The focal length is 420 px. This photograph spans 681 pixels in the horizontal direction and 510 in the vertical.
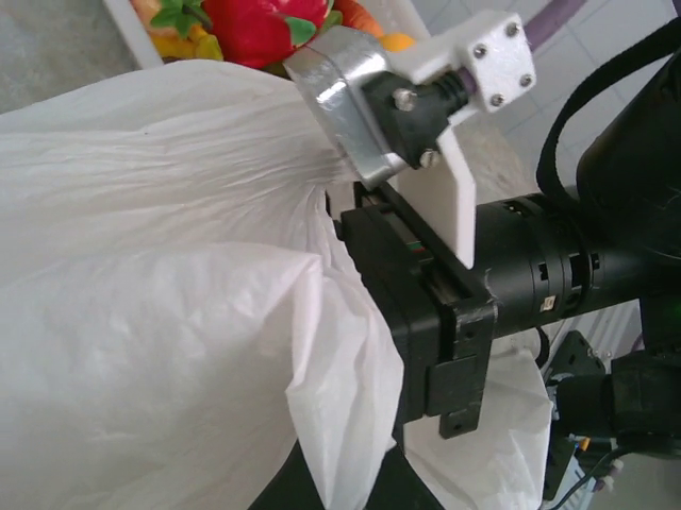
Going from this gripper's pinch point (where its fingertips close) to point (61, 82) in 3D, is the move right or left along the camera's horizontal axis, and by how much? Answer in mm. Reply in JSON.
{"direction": "left", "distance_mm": 216}

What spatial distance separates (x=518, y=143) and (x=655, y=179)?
23.29 inches

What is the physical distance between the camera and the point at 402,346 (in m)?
0.113

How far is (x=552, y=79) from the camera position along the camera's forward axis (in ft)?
1.907

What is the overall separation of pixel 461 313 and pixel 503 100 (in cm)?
5.8

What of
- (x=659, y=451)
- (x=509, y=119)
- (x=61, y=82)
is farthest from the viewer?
(x=509, y=119)

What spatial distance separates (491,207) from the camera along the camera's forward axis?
16.6 cm

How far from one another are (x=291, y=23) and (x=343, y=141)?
0.217 m

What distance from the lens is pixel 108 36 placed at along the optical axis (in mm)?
348

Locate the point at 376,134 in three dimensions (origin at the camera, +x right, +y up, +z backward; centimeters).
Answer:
(1.0, 3.4, -11.6)

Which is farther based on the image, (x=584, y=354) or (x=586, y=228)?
(x=584, y=354)

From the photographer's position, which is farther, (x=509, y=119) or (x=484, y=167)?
(x=509, y=119)

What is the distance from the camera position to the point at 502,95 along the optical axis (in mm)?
108

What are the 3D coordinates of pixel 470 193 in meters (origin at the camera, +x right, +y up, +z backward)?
(0.040, 0.019, -0.127)

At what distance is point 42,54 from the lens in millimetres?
318

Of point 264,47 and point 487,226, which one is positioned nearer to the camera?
point 487,226

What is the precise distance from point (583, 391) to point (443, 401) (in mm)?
377

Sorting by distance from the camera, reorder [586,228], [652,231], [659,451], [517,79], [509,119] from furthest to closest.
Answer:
[509,119], [659,451], [586,228], [652,231], [517,79]

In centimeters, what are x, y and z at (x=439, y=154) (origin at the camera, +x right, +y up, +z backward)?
(2.9, 2.9, -11.9)

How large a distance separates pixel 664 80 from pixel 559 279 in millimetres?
68

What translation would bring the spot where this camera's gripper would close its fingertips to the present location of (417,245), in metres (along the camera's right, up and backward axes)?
(0.025, 0.037, -0.043)

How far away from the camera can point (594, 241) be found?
15.1cm

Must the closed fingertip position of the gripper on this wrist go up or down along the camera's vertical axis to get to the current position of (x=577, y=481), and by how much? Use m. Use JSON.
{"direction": "down", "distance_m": 0.207}

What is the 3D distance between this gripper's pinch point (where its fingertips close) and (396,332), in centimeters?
2.4

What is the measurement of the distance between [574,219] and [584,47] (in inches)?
20.29

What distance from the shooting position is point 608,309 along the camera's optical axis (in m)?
0.575

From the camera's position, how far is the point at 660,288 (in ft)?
0.540
